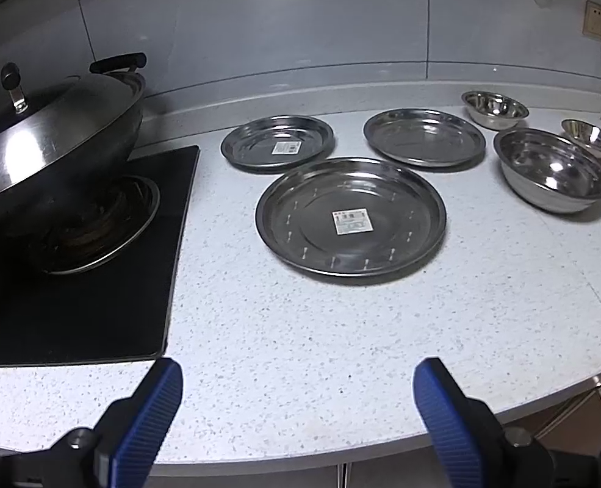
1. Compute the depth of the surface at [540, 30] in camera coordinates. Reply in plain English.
The surface at [540, 30] sits about 55.5 cm away.
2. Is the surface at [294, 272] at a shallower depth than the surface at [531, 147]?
Yes
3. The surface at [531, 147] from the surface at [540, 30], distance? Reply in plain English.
Estimated: 34.1 cm.
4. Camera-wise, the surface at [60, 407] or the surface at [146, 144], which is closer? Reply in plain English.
I'd say the surface at [60, 407].
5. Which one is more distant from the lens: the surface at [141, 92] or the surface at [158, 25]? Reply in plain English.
That's the surface at [158, 25].
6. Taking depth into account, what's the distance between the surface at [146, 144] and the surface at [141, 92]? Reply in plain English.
approx 27.0 cm
